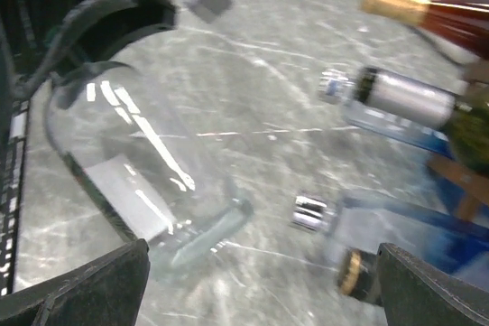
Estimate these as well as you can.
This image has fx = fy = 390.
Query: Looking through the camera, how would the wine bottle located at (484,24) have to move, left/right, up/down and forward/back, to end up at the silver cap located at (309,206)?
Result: 18 cm to the left, 18 cm down and 6 cm back
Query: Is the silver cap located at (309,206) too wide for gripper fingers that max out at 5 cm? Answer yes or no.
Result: no
